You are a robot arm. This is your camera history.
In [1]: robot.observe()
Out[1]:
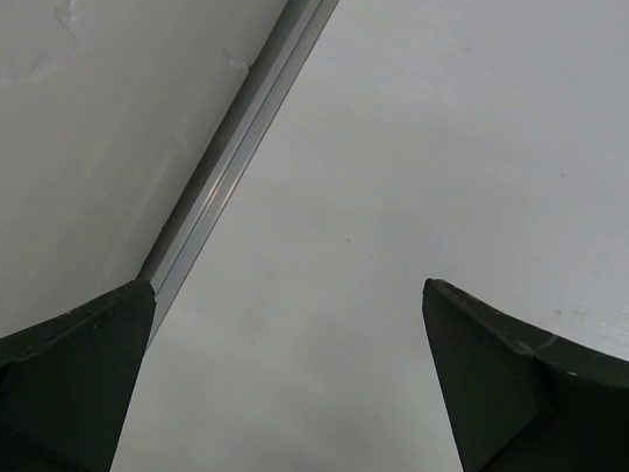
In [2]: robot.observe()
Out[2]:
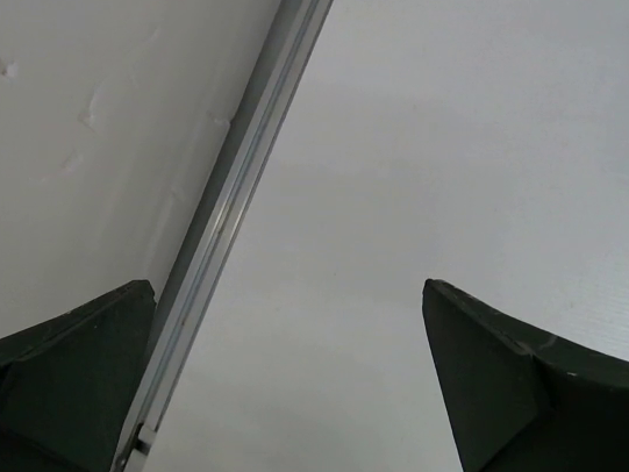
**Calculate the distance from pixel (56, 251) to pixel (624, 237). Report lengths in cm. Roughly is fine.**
37 cm

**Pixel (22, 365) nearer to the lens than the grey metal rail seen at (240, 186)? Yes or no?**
yes

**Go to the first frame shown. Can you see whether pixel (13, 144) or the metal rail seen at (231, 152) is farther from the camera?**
the metal rail seen at (231, 152)

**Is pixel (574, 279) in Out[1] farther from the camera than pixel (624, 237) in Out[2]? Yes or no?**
no

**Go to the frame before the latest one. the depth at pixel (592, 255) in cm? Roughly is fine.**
22 cm

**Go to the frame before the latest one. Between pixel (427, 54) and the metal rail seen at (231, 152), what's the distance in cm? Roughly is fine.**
14 cm

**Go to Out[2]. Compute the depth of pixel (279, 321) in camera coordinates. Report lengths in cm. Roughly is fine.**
32 cm

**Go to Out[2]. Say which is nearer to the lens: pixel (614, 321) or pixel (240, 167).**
pixel (614, 321)

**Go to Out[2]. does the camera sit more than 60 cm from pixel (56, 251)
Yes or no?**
no

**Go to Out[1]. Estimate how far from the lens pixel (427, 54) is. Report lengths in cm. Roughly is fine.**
29 cm

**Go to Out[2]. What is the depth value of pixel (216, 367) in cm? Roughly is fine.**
33 cm

